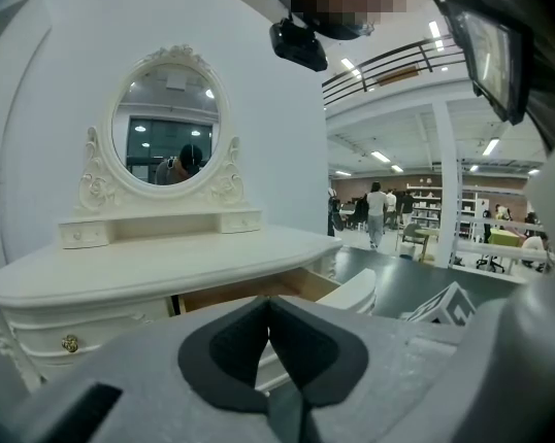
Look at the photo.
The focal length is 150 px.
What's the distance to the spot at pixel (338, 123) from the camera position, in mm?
2948 millimeters

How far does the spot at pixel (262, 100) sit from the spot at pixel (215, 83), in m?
0.273 meters

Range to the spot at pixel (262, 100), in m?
0.716 meters

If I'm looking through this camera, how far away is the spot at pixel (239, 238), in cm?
48.5 centimeters

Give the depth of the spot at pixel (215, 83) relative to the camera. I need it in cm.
53.1 centimeters

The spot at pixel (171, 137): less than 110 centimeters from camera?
Yes

